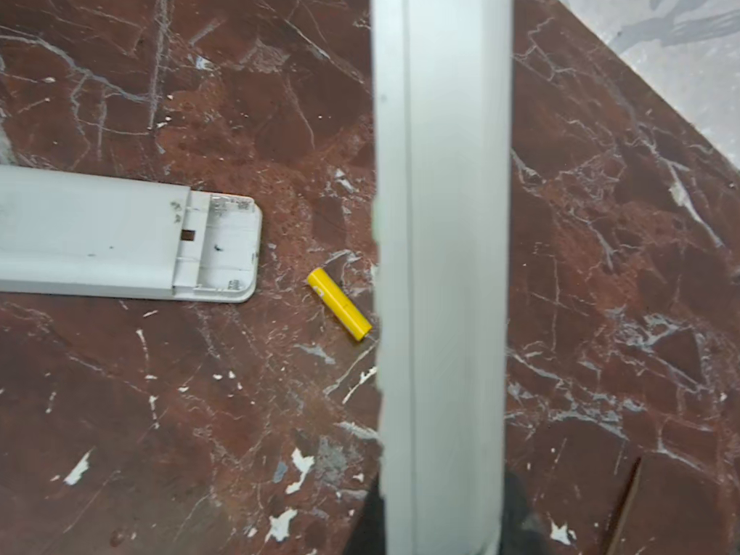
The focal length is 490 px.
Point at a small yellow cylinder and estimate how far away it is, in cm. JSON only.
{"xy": [319, 281], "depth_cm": 26.4}
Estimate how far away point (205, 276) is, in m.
0.24
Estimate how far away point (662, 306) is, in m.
0.36
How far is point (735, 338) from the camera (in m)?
0.38
